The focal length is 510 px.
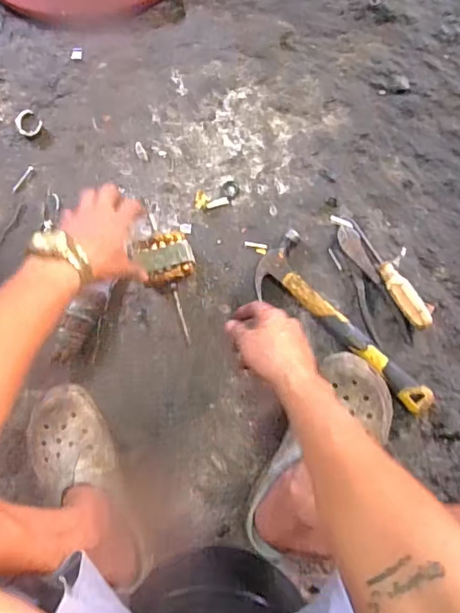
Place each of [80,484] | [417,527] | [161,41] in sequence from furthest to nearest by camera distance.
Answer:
1. [161,41]
2. [80,484]
3. [417,527]

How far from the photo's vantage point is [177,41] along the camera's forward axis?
0.696 m

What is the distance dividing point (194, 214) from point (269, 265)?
0.413ft

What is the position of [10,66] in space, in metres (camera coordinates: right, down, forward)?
(-0.309, -0.338, 0.681)

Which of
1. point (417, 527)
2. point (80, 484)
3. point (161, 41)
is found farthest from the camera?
point (161, 41)

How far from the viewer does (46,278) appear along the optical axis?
1.494 feet

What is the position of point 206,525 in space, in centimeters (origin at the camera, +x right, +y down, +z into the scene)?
(-3.5, 29.8, 71.0)

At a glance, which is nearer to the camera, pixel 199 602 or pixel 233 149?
pixel 199 602

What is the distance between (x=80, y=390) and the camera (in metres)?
0.689

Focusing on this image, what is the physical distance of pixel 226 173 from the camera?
0.705 metres

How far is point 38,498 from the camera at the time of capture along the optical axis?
709 mm

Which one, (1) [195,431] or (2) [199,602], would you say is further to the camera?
(1) [195,431]

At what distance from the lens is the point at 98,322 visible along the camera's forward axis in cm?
69.6

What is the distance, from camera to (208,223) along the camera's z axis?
0.707 m

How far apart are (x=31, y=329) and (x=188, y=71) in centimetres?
46.6

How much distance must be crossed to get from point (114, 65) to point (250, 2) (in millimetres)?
205

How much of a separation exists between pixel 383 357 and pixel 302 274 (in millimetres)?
147

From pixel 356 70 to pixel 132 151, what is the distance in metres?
0.324

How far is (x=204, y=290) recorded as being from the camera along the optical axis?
70.5 cm

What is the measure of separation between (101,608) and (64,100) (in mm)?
617

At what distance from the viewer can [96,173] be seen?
703 millimetres

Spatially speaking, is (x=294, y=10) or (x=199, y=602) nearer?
(x=199, y=602)

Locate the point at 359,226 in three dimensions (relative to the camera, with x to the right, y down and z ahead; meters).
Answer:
(0.169, -0.108, 0.703)
